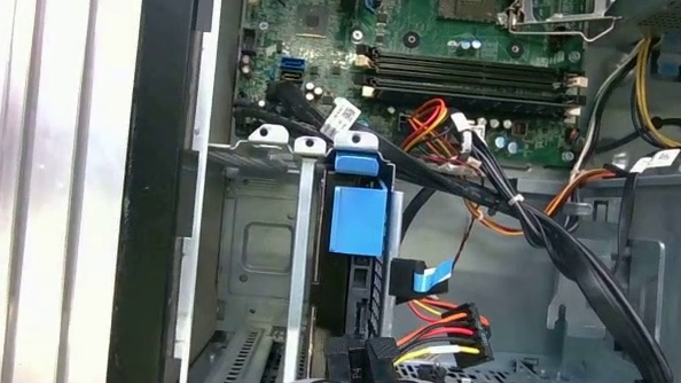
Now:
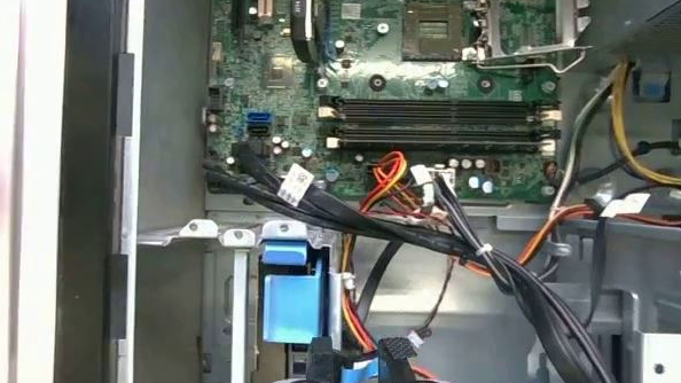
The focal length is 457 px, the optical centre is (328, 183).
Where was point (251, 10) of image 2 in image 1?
out of view
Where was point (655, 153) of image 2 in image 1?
[667, 129]
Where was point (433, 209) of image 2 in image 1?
[469, 158]
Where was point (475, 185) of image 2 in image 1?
[500, 145]
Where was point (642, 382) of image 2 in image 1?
out of view
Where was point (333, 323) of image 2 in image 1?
[393, 241]
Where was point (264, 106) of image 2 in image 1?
[297, 52]
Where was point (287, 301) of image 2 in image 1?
[355, 212]
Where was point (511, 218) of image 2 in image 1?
[531, 181]
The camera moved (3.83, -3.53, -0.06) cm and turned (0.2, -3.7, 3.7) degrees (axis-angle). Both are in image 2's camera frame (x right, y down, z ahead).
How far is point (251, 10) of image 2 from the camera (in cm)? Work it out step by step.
Match in image 1: out of view, so can't triangulate
Estimated depth ≈ 31.5 cm
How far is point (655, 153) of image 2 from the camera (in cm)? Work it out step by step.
Match in image 1: (667, 129)
Lens distortion: small
Without the rotation = (667, 129) rotated by (-0.2, 3.7, -3.7) degrees = (710, 104)
Parallax in x = 710 - 655 = 55 px
Pixels from centre = 710 - 328 = 382 px
Depth = (focal length × move right - pixels from centre × move ahead) / parallax = (457 × 3.83 - 382 × (-0.06)) / 55 = (1750.31 - (-22.92)) / 55 = 1773.23 / 55 = 32.2 cm
